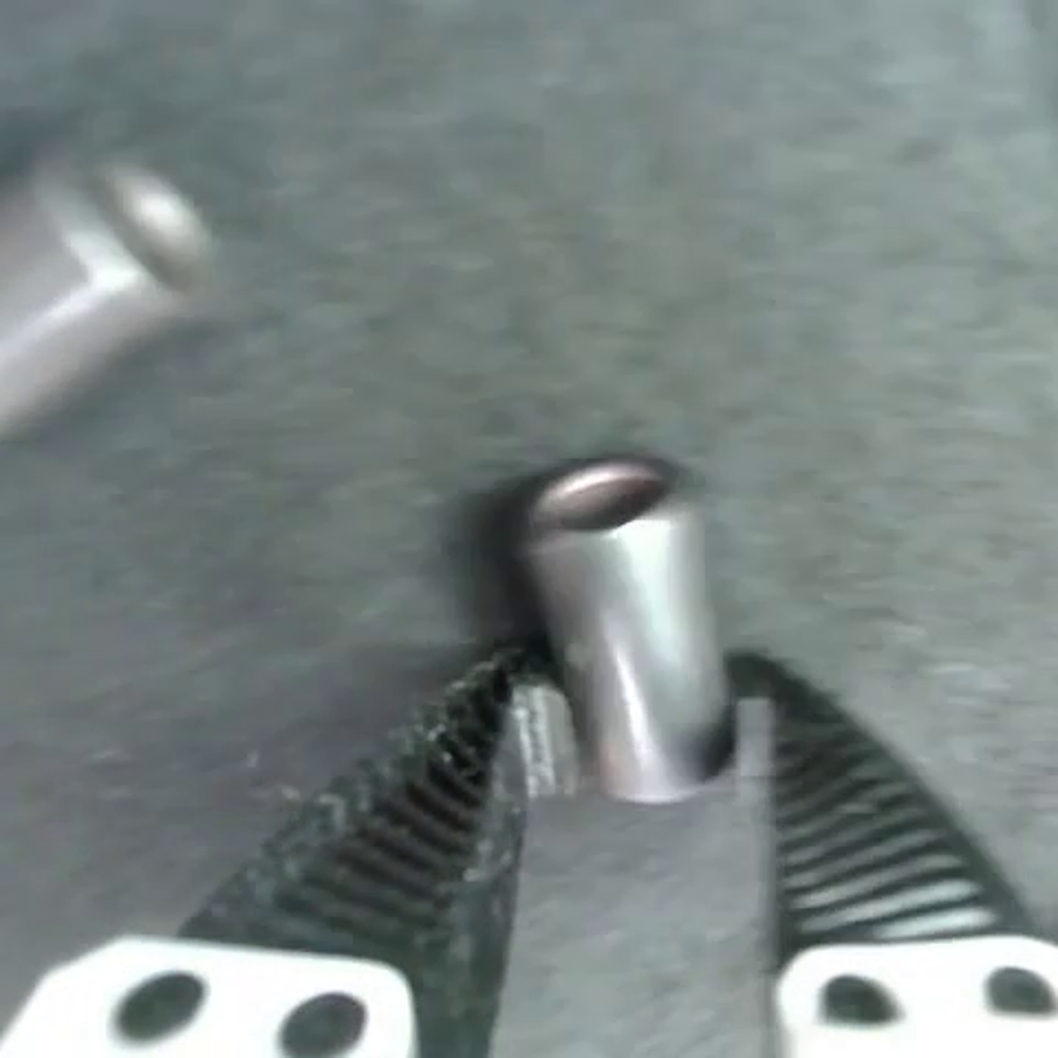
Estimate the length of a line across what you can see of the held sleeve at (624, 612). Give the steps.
Real size ≈ 4.1 cm
Edge pixels: (598, 461), (657, 801)
Size in the image = √((657 - 598)² + (801 - 461)²) = 345 px
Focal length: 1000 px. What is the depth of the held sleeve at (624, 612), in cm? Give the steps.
Distance from the camera = focal length × real size / size in the image = 1000 × 4.1 / 345 = 11.9 cm
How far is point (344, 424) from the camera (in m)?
0.118
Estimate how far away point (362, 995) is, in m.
0.075
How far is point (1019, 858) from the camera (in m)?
0.147
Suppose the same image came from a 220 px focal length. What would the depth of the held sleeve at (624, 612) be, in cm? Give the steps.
Distance from the camera = focal length × real size / size in the image = 220 × 4.1 / 345 = 2.6 cm
